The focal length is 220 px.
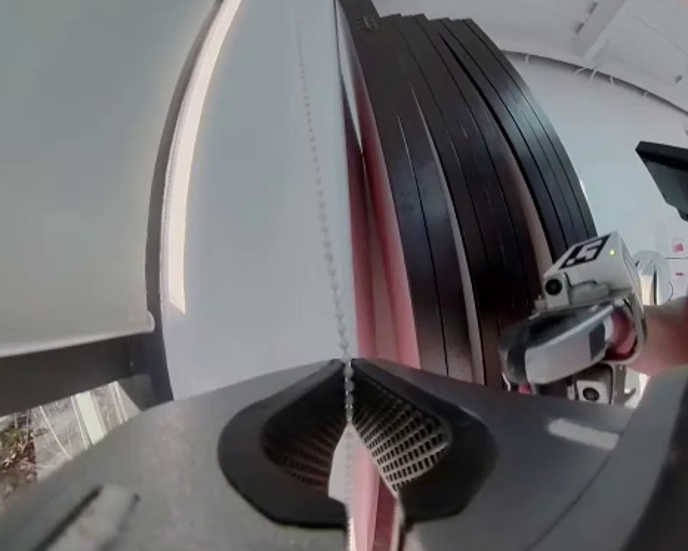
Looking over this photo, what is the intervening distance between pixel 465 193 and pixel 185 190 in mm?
416

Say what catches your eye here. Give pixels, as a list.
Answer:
- chain (323, 221)

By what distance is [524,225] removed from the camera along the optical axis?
300 mm

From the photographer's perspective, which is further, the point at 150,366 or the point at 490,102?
the point at 490,102

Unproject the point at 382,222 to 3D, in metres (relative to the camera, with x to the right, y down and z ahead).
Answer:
(0.045, -0.061, 0.255)

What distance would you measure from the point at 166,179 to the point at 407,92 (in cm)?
36.0

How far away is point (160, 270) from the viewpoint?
255 millimetres

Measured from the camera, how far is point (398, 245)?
242 millimetres

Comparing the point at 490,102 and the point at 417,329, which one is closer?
the point at 417,329

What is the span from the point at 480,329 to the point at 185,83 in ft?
1.99

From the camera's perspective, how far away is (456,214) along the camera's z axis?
31.8cm

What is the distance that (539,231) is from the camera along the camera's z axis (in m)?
0.30

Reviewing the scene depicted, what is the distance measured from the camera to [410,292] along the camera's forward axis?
0.24 metres

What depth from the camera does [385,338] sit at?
263 millimetres

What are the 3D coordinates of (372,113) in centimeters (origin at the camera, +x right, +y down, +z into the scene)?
(3.7, -20.9, 24.6)

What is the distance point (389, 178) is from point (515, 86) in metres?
0.41

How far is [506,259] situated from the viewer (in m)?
0.30
